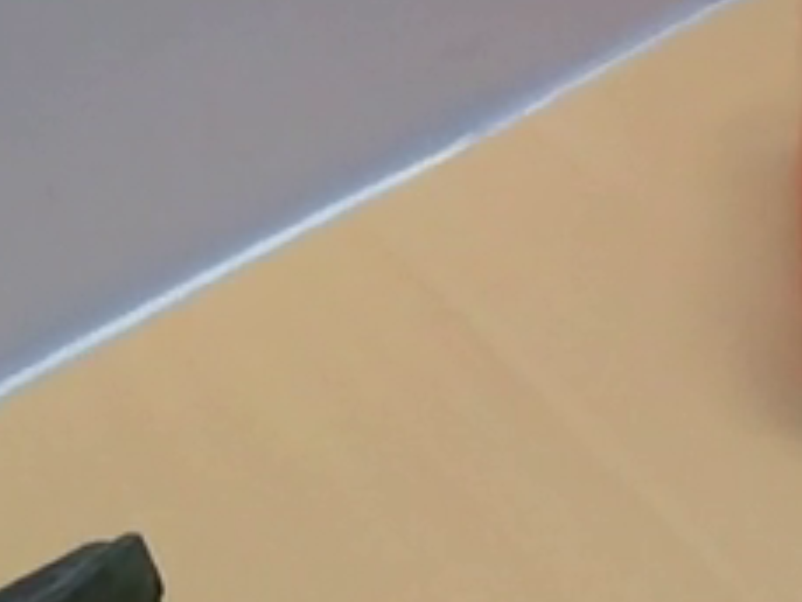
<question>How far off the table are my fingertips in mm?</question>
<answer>~265 mm</answer>
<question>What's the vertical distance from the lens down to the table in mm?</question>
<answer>~385 mm</answer>
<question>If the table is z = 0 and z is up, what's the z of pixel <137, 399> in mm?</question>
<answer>~0 mm</answer>
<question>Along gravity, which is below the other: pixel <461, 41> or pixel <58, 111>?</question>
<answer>pixel <461, 41></answer>
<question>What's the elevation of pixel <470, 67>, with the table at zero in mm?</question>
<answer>~29 mm</answer>
